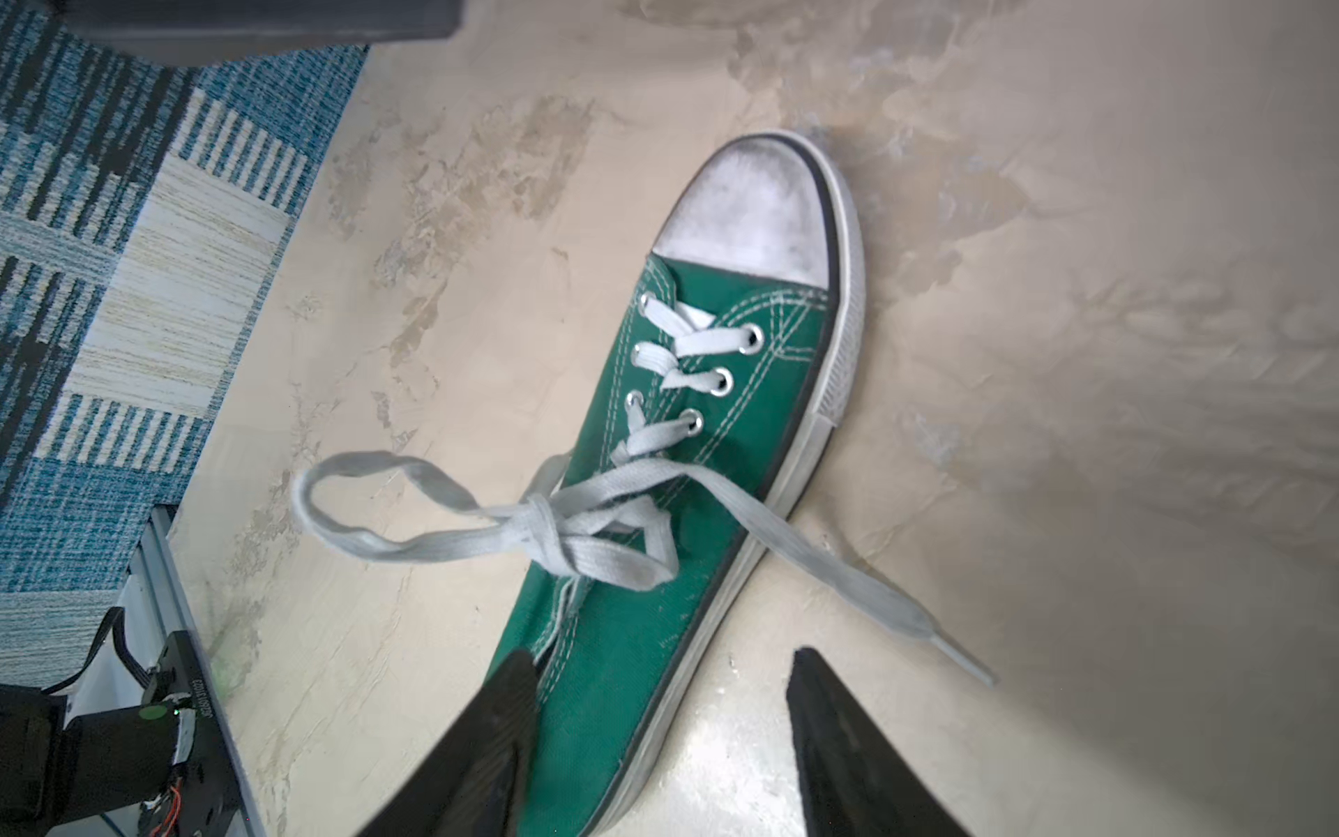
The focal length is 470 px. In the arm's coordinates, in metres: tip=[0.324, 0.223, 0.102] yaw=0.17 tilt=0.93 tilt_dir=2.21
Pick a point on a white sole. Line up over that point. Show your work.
White sole: at (825, 408)
Spot straight below the gripper: (786, 639)
Error right in the image ~ 0.026 m
Error up in the image ~ 0.070 m
Image right, in the arm's axes = (cos(yaw), sin(yaw)) = (cos(0.17), sin(0.17)) = (0.986, 0.169)
Image up, in the arm's axes = (-sin(yaw), cos(yaw)) = (-0.169, 0.986)
Move = error right * image right + error up * image up = 0.026 * (0.986, 0.169) + 0.070 * (-0.169, 0.986) = (0.014, 0.073) m
New position = tip + move = (0.324, 0.223) + (0.014, 0.073) = (0.338, 0.296) m
Length of the move = sqrt(0.014**2 + 0.073**2) = 0.074 m
Lined up before the move (within 0.02 m)? 0.074 >= 0.02, so no
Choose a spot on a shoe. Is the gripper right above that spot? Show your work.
Shoe: at (718, 405)
Spot straight below the gripper: (786, 639)
Error right in the image ~ -0.007 m
Error up in the image ~ 0.072 m
Image right, in the arm's axes = (cos(yaw), sin(yaw)) = (cos(0.17), sin(0.17)) = (0.986, 0.169)
Image up, in the arm's axes = (-sin(yaw), cos(yaw)) = (-0.169, 0.986)
Move = error right * image right + error up * image up = -0.007 * (0.986, 0.169) + 0.072 * (-0.169, 0.986) = (-0.019, 0.070) m
New position = tip + move = (0.324, 0.223) + (-0.019, 0.070) = (0.305, 0.293) m
Length of the move = sqrt((-0.019)**2 + 0.070**2) = 0.073 m
Lined up (within 0.02 m)? 0.073 >= 0.02, so no
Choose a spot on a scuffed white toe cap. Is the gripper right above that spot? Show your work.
Scuffed white toe cap: at (746, 219)
Spot straight below the gripper: (786, 639)
Error right in the image ~ 0.012 m (as if seen from straight overhead; perspective puts the point's pixel left of the landing spot)
Error up in the image ~ 0.129 m
Image right, in the arm's axes = (cos(yaw), sin(yaw)) = (cos(0.17), sin(0.17)) = (0.986, 0.169)
Image up, in the arm's axes = (-sin(yaw), cos(yaw)) = (-0.169, 0.986)
Move = error right * image right + error up * image up = 0.012 * (0.986, 0.169) + 0.129 * (-0.169, 0.986) = (-0.010, 0.129) m
New position = tip + move = (0.324, 0.223) + (-0.010, 0.129) = (0.314, 0.352) m
Length of the move = sqrt((-0.010)**2 + 0.129**2) = 0.129 m
Lined up (within 0.02 m)? 0.129 >= 0.02, so no
